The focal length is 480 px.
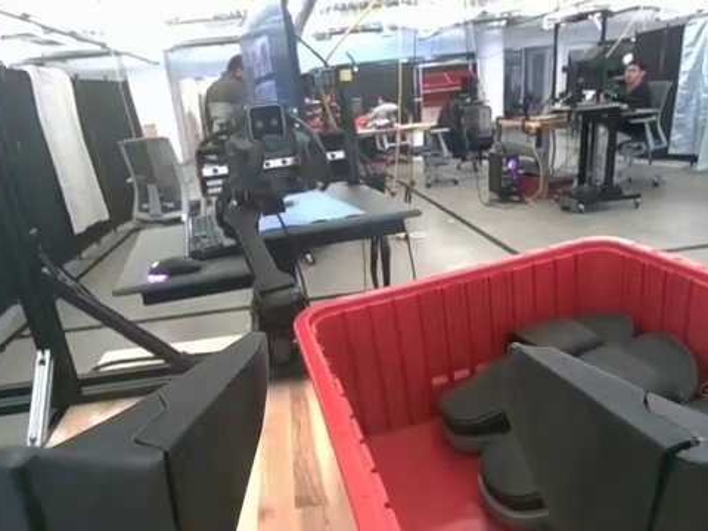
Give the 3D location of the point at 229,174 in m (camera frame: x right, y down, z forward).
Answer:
(-0.146, -0.106, 0.553)

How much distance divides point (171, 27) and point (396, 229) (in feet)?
15.13

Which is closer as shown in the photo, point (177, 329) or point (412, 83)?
point (177, 329)

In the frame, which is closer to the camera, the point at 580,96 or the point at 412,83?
the point at 580,96

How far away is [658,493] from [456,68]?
629.9cm

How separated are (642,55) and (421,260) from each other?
371.7cm

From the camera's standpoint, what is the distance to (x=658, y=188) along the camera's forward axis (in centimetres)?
524.6

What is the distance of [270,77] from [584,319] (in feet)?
3.01

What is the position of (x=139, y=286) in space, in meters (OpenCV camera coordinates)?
(-0.497, 0.049, 1.083)

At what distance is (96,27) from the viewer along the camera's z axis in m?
4.52

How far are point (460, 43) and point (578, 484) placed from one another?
6.36 m

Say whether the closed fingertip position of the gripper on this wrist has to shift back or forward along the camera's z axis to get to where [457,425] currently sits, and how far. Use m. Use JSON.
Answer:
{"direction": "forward", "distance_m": 0.460}

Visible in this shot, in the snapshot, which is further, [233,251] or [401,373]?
[233,251]

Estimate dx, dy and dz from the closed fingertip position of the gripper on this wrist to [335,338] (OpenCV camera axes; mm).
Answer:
(-30, 70, 474)

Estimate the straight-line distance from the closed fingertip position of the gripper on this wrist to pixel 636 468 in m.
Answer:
0.06

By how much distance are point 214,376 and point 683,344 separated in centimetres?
60.5

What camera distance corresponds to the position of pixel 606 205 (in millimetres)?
4810

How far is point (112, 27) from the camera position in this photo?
4.58 m

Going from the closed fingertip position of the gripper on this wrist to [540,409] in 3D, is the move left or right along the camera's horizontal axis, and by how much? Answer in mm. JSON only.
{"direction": "right", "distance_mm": 27}

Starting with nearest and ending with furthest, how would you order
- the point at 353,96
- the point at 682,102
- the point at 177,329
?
1. the point at 353,96
2. the point at 177,329
3. the point at 682,102

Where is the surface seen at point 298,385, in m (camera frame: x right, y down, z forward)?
(-0.092, 0.197, 0.780)

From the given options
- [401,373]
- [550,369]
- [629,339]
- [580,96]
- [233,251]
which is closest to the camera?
[550,369]

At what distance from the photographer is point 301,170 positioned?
57.3cm

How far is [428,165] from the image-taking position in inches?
238.49

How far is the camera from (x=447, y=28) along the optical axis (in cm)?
561.6

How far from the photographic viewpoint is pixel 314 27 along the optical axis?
531.5 cm

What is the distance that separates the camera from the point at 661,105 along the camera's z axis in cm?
495.3
